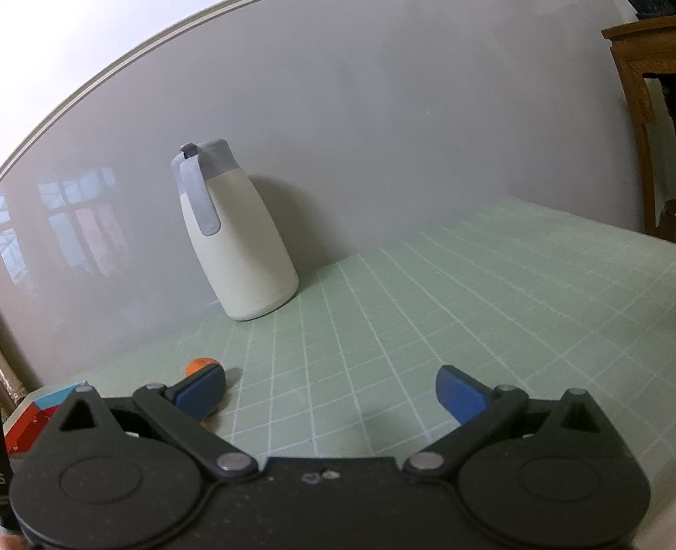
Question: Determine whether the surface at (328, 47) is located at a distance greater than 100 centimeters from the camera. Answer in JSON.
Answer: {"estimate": false}

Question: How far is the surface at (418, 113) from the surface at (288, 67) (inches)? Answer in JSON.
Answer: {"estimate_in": 9.7}

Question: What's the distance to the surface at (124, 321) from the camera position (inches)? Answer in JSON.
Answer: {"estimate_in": 22.9}

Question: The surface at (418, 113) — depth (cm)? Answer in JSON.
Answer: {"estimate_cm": 53.0}

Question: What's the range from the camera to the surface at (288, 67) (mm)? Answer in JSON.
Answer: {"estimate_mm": 486}

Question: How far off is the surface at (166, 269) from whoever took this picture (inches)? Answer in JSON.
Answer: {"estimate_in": 22.2}

